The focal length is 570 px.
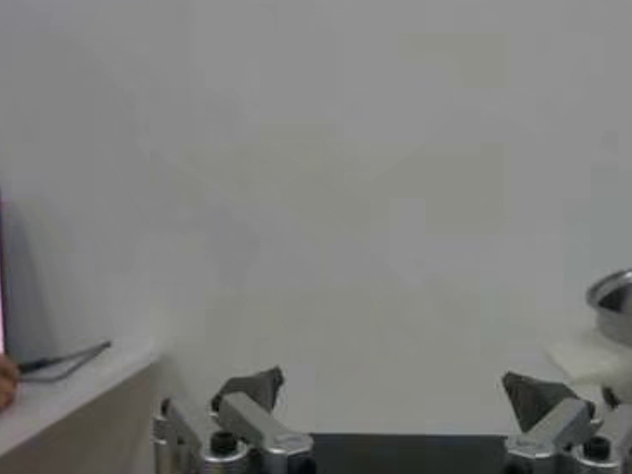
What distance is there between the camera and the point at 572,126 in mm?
648

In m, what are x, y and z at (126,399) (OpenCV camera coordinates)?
(-0.253, 0.218, 0.789)

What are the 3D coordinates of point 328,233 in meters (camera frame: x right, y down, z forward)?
(0.017, -0.004, 0.718)

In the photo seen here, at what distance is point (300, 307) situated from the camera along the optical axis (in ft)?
2.403

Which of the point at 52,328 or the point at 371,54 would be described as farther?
the point at 52,328

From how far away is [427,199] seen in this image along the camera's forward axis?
2.262 feet

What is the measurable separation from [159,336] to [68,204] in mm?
214

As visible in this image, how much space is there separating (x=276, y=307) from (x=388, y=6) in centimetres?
39.9

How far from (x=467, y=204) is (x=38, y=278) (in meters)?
0.580

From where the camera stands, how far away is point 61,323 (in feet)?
2.630

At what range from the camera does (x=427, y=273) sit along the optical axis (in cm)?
69.6

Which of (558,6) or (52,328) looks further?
(52,328)

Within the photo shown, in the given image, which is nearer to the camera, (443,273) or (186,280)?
(443,273)

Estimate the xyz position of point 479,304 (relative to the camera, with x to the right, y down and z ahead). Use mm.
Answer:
(203, 83, 686)

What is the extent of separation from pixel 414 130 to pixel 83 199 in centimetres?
44.4

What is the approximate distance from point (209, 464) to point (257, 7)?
2.177 feet

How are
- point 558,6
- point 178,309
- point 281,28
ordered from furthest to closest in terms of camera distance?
point 178,309 > point 281,28 > point 558,6

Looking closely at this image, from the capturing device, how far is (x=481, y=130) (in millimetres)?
670

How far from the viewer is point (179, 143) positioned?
2.459 ft

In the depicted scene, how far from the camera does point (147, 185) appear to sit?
76.3 centimetres

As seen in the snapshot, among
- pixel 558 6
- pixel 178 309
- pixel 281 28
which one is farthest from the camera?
pixel 178 309

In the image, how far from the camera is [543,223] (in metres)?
0.663

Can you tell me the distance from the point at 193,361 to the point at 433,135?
426 mm
